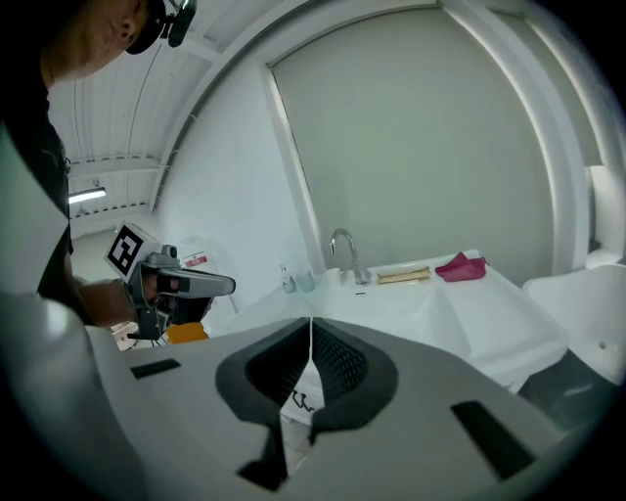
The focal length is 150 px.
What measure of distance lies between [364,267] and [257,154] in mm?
907

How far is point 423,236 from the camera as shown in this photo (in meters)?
0.659

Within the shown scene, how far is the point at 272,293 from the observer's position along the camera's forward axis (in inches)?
30.78

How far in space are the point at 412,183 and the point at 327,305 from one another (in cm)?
73.8

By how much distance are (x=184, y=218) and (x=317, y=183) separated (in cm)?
186.2

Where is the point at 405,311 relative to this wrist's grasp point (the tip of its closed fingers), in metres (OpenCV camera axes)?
(0.364, 0.195, 0.381)

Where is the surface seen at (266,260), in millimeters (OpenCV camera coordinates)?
(-309, 89, 955)

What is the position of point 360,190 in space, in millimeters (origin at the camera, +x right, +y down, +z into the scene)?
(259, -311, 754)

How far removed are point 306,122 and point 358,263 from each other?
36.34 inches

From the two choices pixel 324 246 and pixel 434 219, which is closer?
pixel 434 219

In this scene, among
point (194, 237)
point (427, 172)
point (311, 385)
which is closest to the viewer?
point (311, 385)

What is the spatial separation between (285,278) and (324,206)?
0.473m

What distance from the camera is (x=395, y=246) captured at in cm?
73.5

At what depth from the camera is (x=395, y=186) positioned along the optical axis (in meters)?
0.669

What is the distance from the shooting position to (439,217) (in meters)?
0.601

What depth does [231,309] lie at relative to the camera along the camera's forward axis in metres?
1.259

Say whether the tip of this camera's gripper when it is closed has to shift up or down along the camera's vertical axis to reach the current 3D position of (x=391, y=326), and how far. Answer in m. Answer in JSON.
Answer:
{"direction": "down", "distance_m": 0.244}

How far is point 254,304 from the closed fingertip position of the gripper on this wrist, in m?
0.674

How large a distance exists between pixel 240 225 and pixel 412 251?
1.126 m

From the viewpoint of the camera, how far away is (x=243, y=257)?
1071 millimetres

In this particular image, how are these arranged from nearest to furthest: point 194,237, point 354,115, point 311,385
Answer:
point 311,385 < point 354,115 < point 194,237

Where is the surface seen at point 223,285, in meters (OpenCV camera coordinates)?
(-0.119, 0.051, 0.176)

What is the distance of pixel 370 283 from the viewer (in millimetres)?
595

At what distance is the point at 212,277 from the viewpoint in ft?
0.556

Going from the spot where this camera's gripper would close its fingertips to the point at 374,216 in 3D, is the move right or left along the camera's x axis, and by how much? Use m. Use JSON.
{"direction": "right", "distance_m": 0.337}

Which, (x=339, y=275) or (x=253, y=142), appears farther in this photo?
(x=253, y=142)
